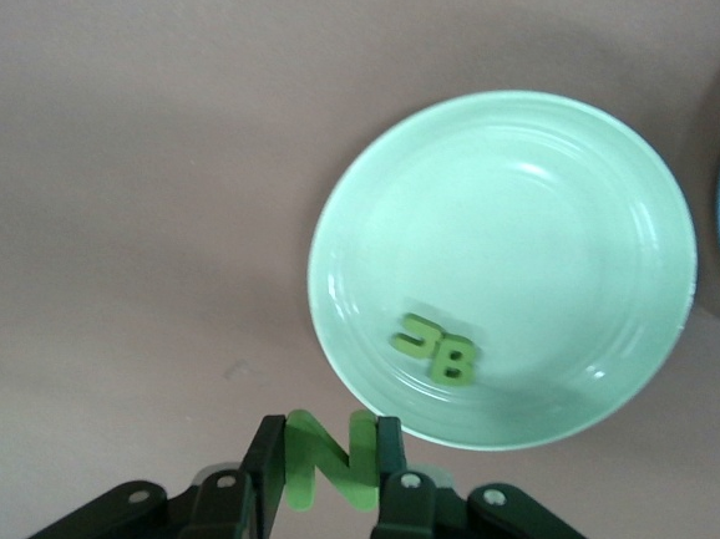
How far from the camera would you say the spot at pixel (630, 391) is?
about 26.3 centimetres
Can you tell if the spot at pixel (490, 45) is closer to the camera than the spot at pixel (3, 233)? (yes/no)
yes
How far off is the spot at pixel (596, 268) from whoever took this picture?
about 26.8 centimetres
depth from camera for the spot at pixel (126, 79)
about 26.4 centimetres
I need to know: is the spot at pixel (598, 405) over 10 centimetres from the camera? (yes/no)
yes
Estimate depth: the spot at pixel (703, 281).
about 27.0 centimetres
